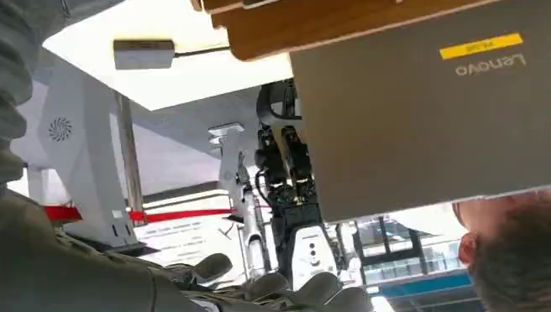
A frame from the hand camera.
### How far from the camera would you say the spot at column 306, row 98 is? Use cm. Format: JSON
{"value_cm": 36.6}

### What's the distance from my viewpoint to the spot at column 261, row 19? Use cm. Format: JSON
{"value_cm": 21.6}

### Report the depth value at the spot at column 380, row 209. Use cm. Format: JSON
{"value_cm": 30.2}

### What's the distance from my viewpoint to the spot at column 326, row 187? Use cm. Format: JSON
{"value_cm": 31.9}

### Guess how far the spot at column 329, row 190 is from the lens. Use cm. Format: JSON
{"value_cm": 31.7}

